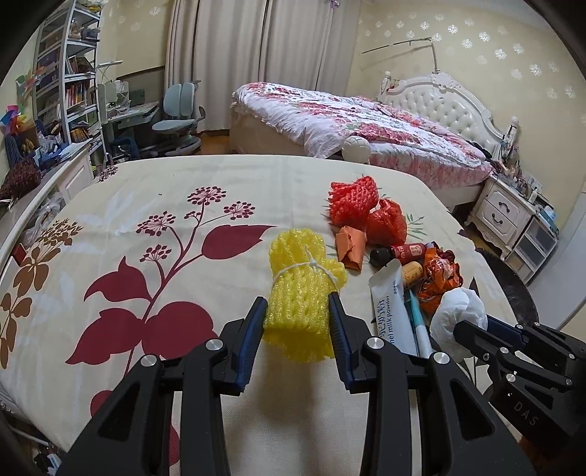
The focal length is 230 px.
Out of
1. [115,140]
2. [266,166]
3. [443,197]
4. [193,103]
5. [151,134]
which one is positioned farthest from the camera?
[151,134]

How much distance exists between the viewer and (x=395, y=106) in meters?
2.241

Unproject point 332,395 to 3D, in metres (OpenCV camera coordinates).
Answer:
(0.026, 0.104, 0.130)

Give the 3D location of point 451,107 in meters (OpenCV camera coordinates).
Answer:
(1.661, -1.472, 1.586)

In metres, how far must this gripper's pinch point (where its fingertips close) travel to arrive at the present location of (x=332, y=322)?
0.039

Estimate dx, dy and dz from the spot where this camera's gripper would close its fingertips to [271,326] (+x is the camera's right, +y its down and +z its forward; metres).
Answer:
(-0.010, 0.002, -0.031)

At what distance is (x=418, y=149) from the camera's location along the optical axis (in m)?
0.836

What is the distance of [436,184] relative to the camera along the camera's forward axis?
3.314 ft

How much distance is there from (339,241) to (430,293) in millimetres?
109

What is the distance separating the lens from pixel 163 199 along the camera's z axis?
282 mm

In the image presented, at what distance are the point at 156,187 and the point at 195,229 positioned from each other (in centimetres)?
14.9

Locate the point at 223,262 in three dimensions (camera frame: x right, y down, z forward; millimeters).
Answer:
(-69, 16, 210)

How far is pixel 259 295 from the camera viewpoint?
188 millimetres

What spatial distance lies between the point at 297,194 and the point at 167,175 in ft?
0.772

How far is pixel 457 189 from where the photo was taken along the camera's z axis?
45.94 inches

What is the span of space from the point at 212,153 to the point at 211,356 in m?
2.336

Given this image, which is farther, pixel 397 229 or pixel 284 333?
pixel 397 229

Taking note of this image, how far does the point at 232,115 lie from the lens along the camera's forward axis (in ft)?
5.988

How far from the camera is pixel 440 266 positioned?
172 millimetres

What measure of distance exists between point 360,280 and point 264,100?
1.350m

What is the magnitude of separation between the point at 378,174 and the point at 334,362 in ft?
1.271

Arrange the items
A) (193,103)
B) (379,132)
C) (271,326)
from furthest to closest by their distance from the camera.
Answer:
1. (193,103)
2. (379,132)
3. (271,326)

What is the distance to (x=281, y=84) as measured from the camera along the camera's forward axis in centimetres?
233.7

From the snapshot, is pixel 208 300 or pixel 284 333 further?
pixel 208 300

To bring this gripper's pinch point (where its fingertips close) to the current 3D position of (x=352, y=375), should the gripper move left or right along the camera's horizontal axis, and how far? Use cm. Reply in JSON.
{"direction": "right", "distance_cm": 2.0}

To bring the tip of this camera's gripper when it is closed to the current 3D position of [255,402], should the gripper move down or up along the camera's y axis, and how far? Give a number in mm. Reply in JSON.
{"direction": "down", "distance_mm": 69}

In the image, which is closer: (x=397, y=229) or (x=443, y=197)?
(x=397, y=229)
